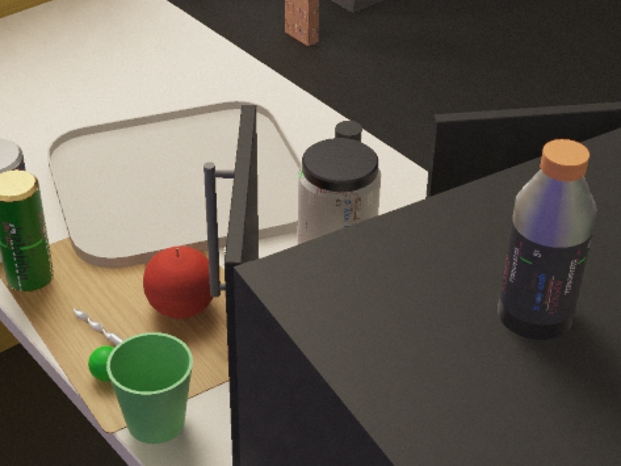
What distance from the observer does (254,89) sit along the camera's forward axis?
1.598m

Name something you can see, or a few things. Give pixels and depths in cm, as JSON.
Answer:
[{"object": "bottle", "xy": [548, 244], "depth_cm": 79.0}, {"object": "cup", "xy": [146, 373], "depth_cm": 112.2}, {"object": "can", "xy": [21, 230], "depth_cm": 120.7}, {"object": "tray", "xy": [159, 181], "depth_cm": 142.3}]

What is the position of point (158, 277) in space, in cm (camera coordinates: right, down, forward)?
(-15.8, 4.6, 119.6)

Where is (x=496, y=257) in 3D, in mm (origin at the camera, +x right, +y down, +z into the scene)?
(146, 20, 916)

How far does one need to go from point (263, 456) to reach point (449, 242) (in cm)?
24.4

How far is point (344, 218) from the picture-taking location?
3.977 feet

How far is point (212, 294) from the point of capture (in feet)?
3.904

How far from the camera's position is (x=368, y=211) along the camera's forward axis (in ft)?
4.008

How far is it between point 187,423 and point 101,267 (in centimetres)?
25.6

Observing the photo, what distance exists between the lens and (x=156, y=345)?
3.633 ft

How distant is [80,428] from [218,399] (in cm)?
88.2

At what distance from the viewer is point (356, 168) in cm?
120.4

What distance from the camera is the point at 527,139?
1.090m

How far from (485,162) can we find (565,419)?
36.8 cm

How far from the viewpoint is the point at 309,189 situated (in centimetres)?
120.7

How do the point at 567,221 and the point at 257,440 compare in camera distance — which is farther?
the point at 257,440
